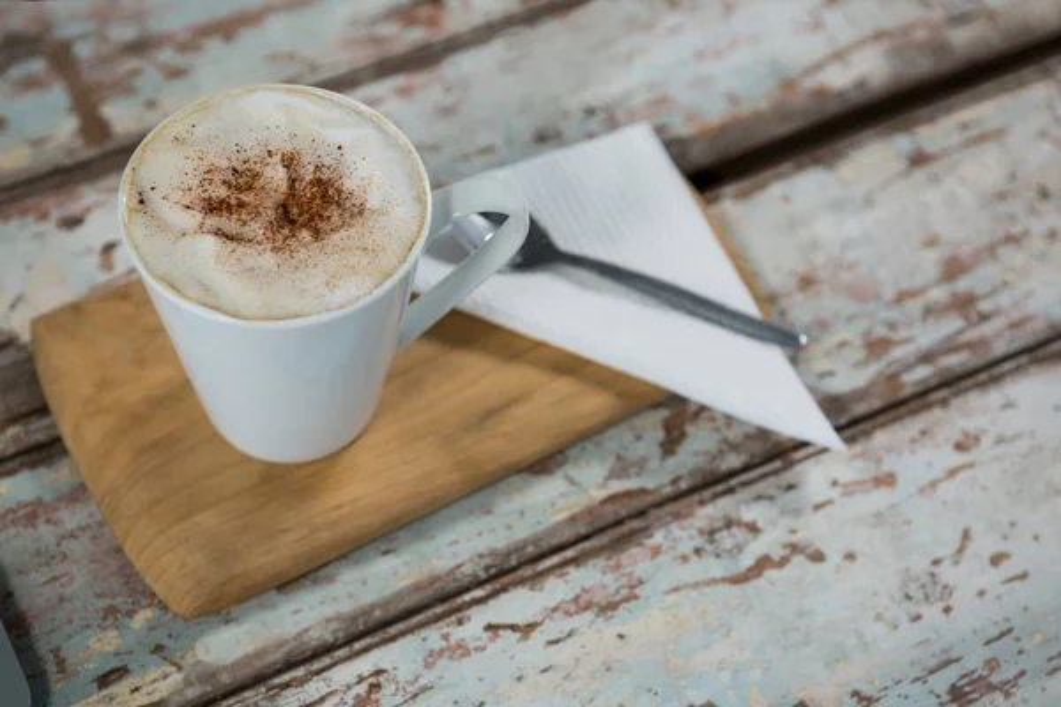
Compared with the mug rim located at column 301, row 317, is the wooden serving board located at column 297, row 508 closer to the camera? no
Does the metal spoon located at column 626, row 278 appear deeper in the image than the cappuccino foam located at column 274, row 204? yes
What's the as-the-crow-flies distance from the wooden serving board located at column 297, row 508 to the mug rim located at column 301, row 317? Measure in inches. about 3.8 inches
